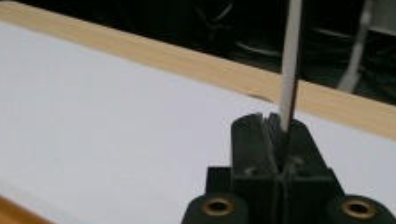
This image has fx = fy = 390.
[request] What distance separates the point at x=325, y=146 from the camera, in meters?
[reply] 0.371 m
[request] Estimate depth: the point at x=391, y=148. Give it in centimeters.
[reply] 36.7 cm
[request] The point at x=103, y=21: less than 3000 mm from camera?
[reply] yes
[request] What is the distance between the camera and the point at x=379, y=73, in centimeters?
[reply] 175.5 cm
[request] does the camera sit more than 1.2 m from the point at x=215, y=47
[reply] yes
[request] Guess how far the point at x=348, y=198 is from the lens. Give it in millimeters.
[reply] 69 mm
